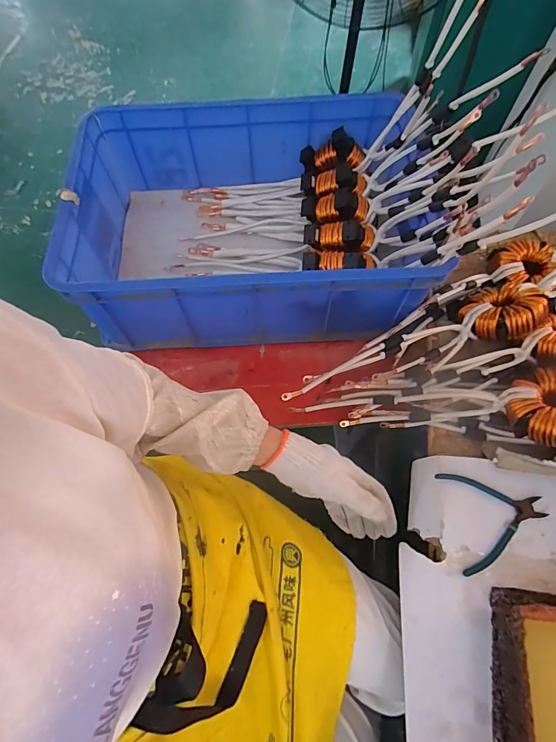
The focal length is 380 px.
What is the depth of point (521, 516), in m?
0.520
